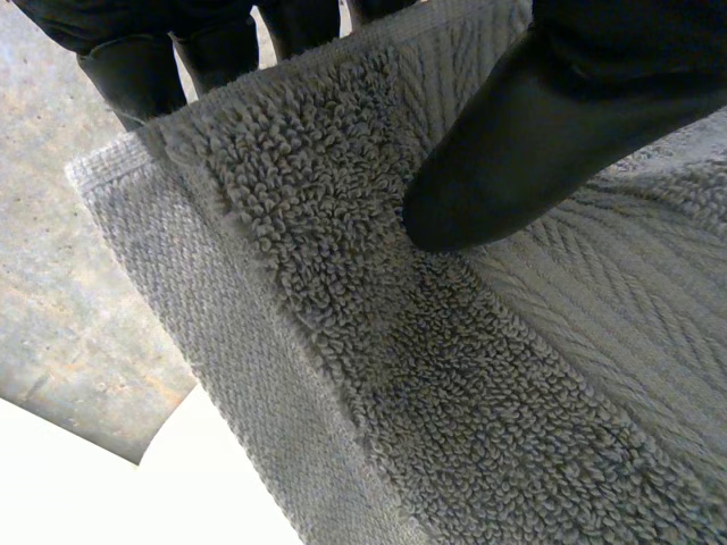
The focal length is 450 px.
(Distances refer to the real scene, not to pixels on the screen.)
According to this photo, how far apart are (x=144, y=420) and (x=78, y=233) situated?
0.231 metres

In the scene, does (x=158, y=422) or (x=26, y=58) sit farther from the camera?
(x=158, y=422)

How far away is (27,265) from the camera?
1.489ft

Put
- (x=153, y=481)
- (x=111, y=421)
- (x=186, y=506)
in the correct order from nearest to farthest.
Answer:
(x=186, y=506), (x=153, y=481), (x=111, y=421)

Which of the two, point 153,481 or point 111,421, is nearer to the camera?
point 153,481

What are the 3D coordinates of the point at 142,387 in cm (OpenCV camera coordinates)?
(-26.1, 13.1, 52.1)

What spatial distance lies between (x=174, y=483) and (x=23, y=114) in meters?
0.381

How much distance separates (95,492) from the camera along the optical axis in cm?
44.6

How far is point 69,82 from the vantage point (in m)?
0.433

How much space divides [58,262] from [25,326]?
76mm

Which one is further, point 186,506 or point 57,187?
point 57,187

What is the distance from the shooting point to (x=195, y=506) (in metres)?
0.354

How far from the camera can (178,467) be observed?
42.6 cm

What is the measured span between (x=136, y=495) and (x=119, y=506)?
0.017 meters

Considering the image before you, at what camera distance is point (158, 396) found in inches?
20.86

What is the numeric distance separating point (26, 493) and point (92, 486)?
0.062 meters

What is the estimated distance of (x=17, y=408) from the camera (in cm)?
46.2

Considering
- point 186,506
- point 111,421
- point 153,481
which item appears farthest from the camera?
point 111,421

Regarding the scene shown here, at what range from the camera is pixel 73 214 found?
1.507ft

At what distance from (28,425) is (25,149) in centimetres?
27.9

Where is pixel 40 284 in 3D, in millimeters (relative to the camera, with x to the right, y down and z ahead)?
(-339, 9, 462)

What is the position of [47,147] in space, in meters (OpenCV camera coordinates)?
(-0.315, -0.128, 0.438)

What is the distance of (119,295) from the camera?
0.492 m
